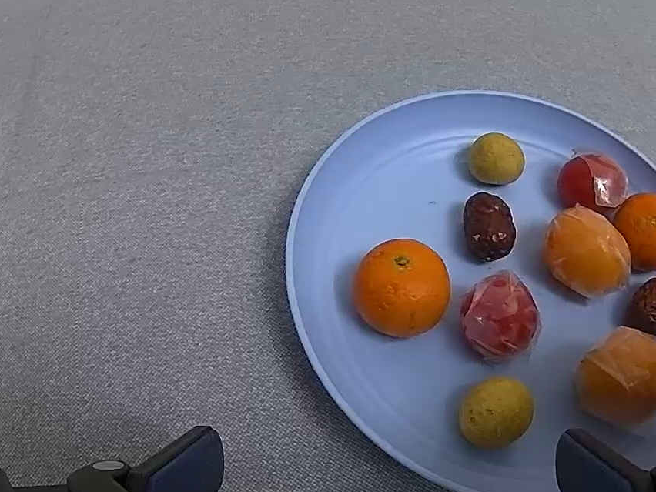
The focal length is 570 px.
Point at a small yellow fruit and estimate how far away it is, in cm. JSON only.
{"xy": [497, 409], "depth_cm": 20.4}
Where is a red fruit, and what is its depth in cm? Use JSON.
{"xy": [501, 322], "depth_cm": 21.1}
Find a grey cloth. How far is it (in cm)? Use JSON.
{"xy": [48, 183], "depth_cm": 24.6}
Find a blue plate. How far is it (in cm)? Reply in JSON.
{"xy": [394, 176], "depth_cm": 26.4}
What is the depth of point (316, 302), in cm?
22.3
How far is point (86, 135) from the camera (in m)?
0.262
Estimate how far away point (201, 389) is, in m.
0.214
